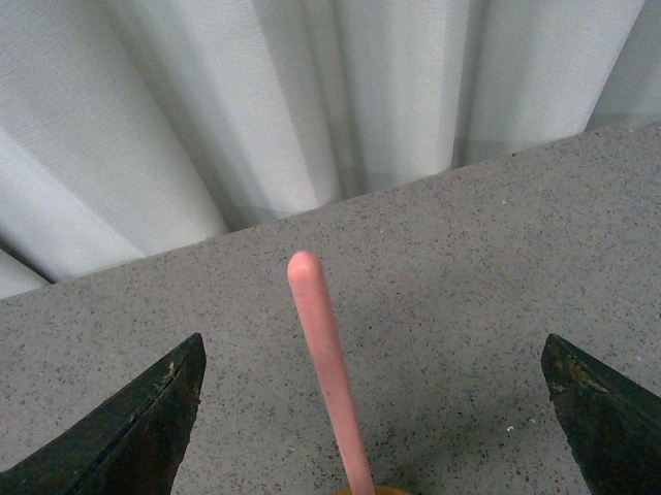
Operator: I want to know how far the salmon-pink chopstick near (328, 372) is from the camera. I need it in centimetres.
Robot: Its depth is about 10.0 centimetres.
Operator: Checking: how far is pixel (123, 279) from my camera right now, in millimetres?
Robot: It's 358 millimetres away.
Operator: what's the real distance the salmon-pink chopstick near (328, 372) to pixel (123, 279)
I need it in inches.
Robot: Estimated: 12.4 inches.
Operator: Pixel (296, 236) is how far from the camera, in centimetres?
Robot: About 35.3 centimetres.
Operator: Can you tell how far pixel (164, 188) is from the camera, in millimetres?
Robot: About 315 millimetres from the camera.
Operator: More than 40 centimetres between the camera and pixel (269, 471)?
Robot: no
